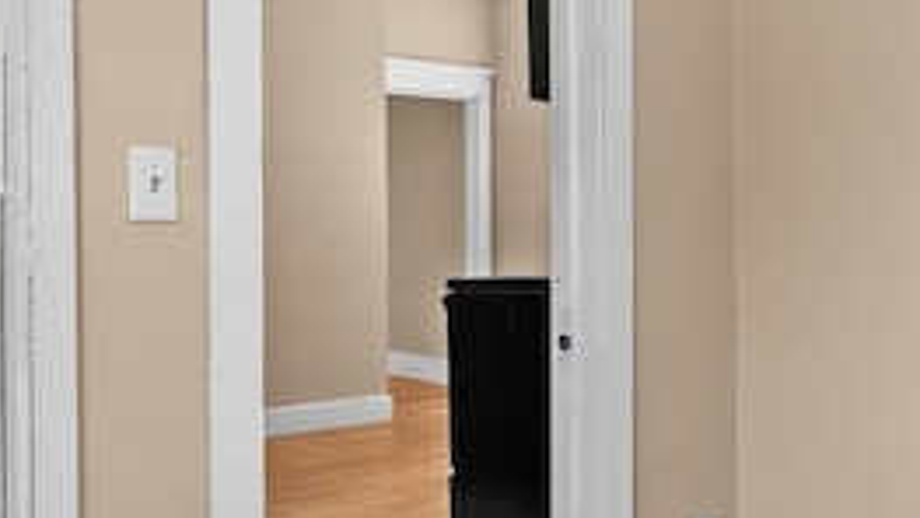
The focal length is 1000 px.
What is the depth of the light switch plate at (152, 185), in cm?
171.2
